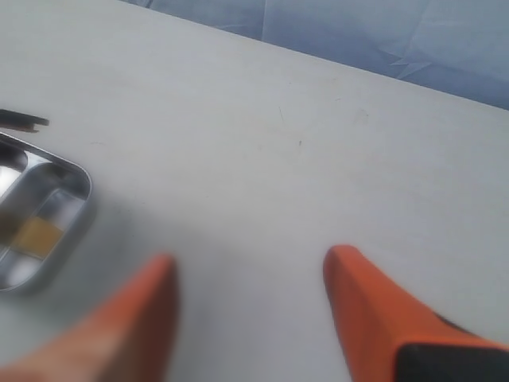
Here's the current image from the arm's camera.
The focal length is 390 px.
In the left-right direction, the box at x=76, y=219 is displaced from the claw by 18 cm left.
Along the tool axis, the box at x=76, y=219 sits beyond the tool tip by 26 cm.
